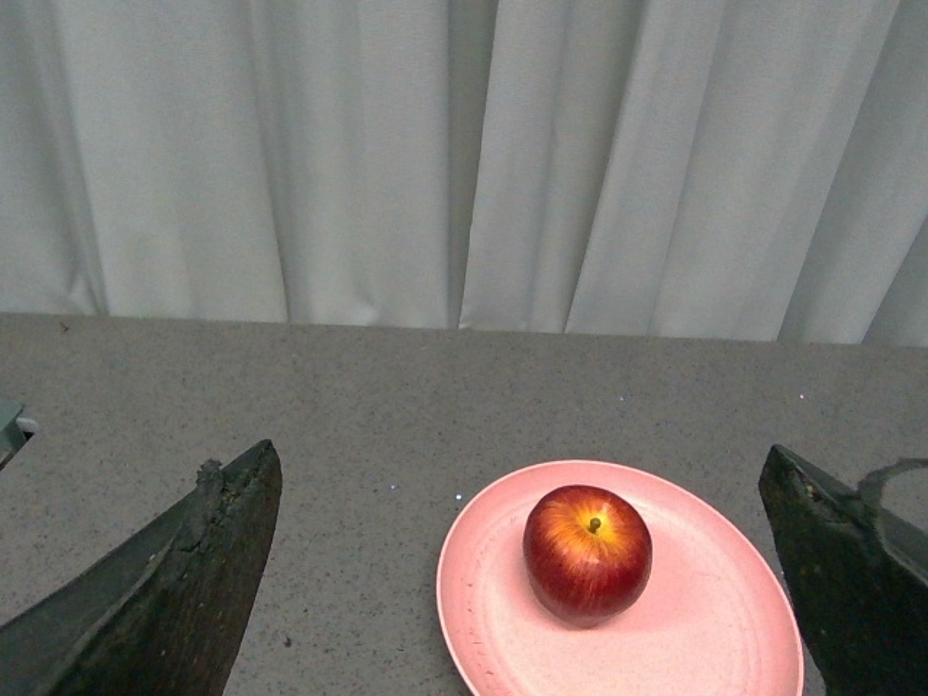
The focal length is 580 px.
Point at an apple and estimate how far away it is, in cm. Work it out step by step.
Pixel: (587, 551)
Edges: (555, 488), (617, 612)
Span in the image = sqrt((617 - 555)^2 + (612 - 488)^2) = 139 px
Real span ≈ 8.0 cm
Depth = focal length * real span / span in the image = 580 * 8.0 / 139 = 33.4 cm
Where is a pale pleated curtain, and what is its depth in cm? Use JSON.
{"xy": [364, 145], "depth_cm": 57.0}
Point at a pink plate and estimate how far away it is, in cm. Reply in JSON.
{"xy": [486, 616], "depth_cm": 36.9}
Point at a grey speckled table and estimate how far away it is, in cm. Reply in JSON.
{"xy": [364, 399], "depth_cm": 56.5}
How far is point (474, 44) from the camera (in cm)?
53.6
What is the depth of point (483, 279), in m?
0.646
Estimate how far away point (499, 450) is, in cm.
51.6
